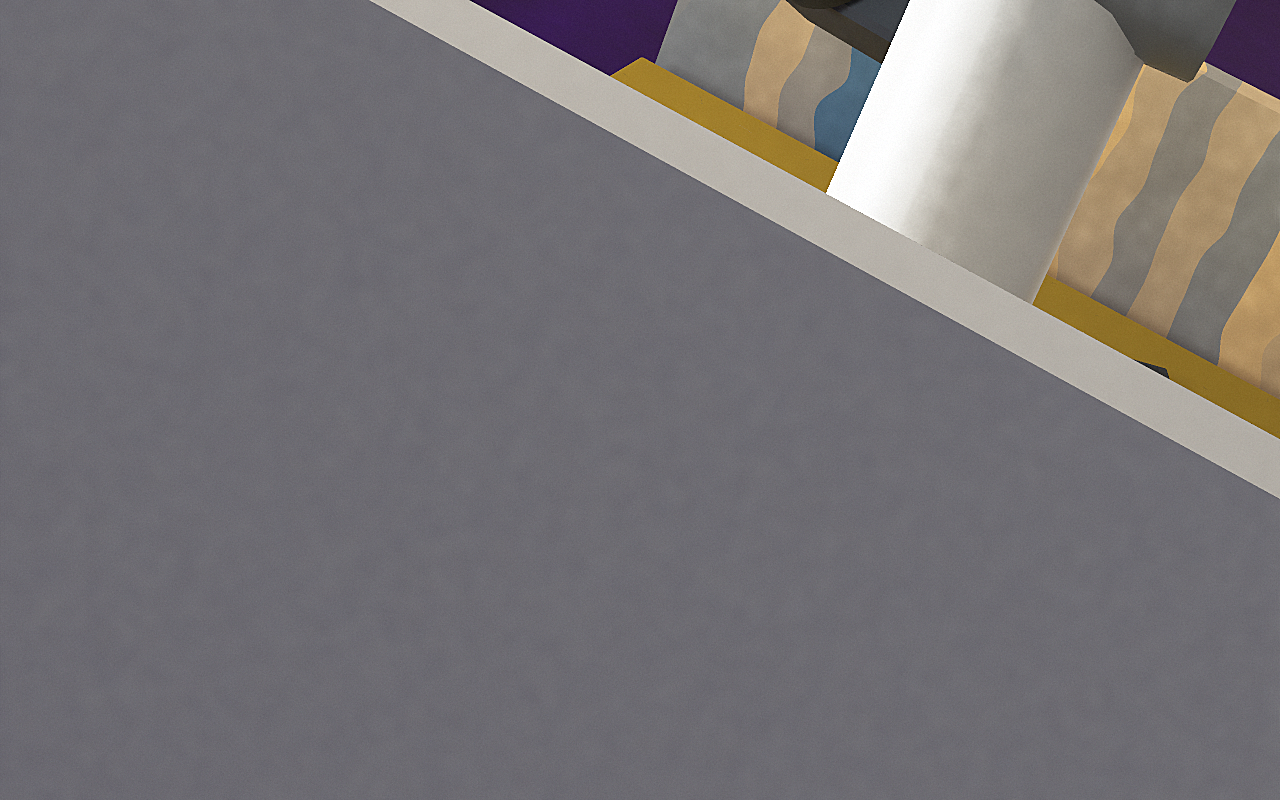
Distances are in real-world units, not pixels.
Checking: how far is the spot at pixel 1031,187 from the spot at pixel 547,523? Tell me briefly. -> Best guess: 18.4cm.
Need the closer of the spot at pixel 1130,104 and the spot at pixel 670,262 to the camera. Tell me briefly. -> That would be the spot at pixel 670,262.
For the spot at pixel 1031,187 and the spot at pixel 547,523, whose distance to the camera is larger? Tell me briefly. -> The spot at pixel 1031,187 sits farther back.
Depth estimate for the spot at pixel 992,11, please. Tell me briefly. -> Roughly 62.5cm from the viewpoint.
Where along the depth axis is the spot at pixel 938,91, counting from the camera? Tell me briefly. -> Somewhere near 63.4cm.
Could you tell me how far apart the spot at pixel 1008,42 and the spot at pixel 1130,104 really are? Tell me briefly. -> Around 93.1cm, point to point.
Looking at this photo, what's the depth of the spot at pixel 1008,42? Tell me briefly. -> Around 62.6cm.
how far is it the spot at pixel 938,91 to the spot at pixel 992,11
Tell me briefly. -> That's roughly 2.4cm.
